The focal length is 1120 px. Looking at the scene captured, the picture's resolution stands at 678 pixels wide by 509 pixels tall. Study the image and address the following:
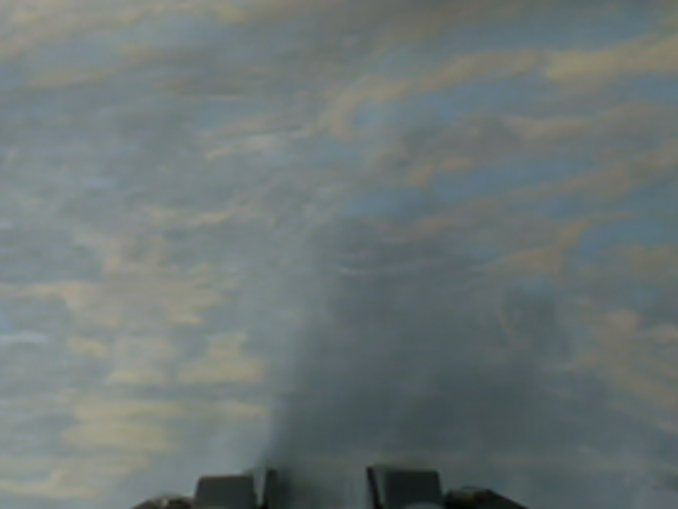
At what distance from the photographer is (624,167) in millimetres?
254

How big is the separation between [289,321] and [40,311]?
0.057 m

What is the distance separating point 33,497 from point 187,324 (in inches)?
2.15

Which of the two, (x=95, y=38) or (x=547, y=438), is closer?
(x=95, y=38)

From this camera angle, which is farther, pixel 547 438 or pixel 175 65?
pixel 547 438

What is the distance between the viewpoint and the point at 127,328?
0.850 ft

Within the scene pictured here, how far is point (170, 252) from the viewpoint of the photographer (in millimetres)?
256

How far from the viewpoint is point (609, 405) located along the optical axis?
0.870ft

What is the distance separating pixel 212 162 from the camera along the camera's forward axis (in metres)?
0.252

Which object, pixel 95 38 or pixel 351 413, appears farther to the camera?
pixel 351 413

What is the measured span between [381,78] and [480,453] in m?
0.091

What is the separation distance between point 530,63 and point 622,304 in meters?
0.060

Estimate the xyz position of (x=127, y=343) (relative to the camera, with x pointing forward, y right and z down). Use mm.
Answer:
(260, -49, 20)

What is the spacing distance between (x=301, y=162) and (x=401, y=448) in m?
0.071

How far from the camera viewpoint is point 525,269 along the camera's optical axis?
10.18 inches

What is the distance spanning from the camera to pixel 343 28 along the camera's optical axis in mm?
245

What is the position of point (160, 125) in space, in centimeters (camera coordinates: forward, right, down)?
(25.0, -4.0, -2.9)

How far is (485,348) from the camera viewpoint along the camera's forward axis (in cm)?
26.2

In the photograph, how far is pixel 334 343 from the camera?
261 mm

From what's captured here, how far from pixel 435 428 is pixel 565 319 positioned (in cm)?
3.9

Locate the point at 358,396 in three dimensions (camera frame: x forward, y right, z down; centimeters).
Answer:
(26.3, 0.5, 3.3)
